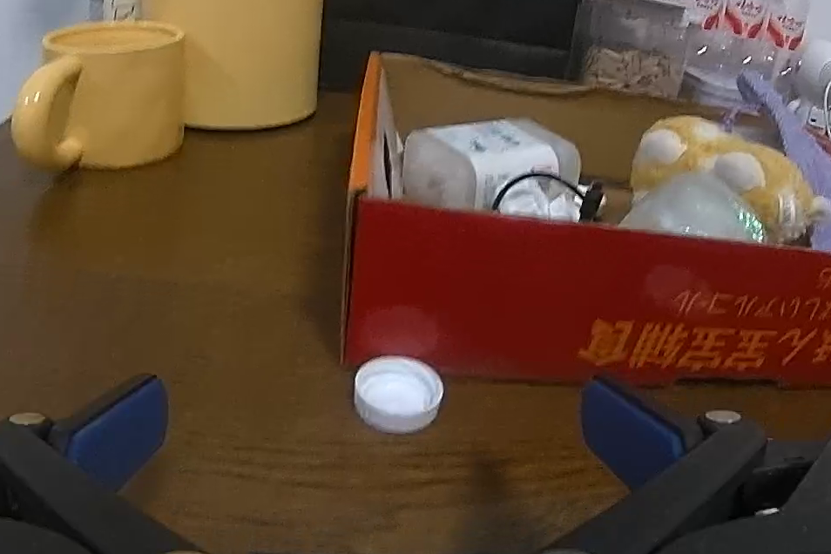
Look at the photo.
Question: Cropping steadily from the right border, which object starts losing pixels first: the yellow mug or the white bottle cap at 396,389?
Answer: the white bottle cap

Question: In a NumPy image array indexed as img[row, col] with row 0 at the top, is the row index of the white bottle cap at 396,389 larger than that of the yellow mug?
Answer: yes

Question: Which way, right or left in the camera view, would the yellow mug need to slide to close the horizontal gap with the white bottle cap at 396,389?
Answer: right

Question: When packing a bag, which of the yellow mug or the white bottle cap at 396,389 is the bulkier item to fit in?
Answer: the yellow mug

